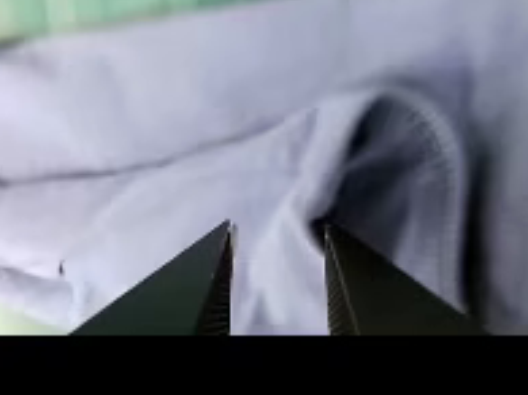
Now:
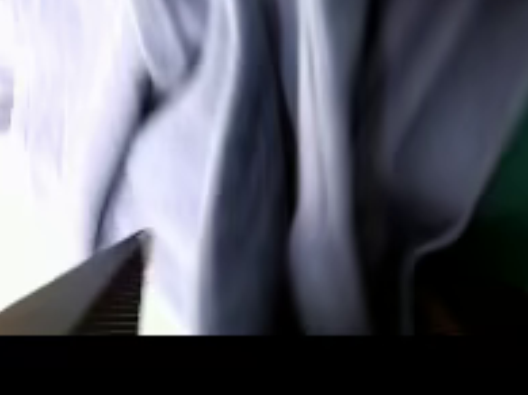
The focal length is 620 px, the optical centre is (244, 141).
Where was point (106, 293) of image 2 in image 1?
on the gripper
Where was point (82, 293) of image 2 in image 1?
on the gripper
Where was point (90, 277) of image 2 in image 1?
on the gripper
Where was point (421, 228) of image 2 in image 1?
moved
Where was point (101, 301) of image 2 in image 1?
on the gripper
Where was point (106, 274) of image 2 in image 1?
on the gripper
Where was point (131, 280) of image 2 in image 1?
on the gripper
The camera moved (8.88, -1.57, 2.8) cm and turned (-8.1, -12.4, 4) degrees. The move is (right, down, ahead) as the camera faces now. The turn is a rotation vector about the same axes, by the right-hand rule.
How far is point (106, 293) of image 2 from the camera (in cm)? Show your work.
In image 1: it moves with the camera, so can't triangulate
Depth by eye ~ 12.5 cm
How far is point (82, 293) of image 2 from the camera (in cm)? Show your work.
In image 1: it moves with the camera, so can't triangulate
Depth by eye ~ 12.1 cm
